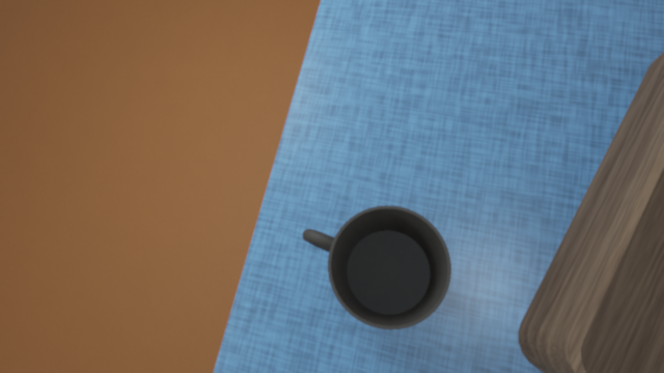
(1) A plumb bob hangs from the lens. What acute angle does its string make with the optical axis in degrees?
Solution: 18
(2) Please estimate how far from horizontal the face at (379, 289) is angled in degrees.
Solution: 0
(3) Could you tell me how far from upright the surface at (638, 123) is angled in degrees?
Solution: 0
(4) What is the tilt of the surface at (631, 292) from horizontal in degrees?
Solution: 0
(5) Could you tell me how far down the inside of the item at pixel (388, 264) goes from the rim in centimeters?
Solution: 8.1
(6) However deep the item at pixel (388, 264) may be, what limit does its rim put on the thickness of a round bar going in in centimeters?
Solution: 8.0
